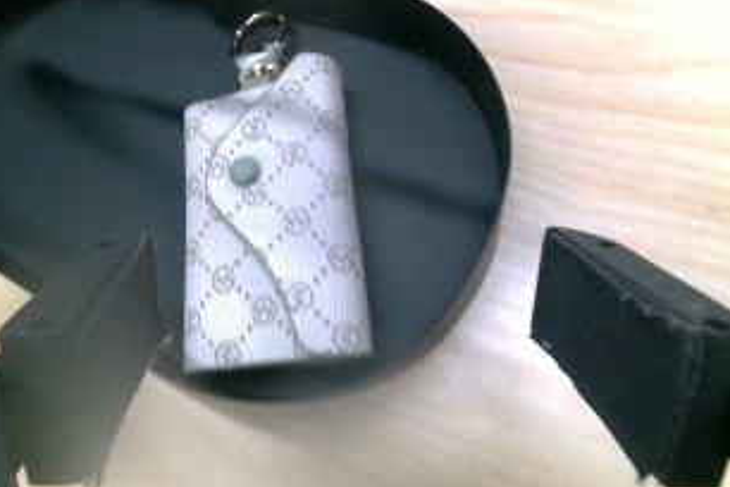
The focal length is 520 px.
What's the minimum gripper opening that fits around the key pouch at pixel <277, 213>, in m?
Approx. 0.060 metres
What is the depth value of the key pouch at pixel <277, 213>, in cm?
Approx. 16.6 centimetres
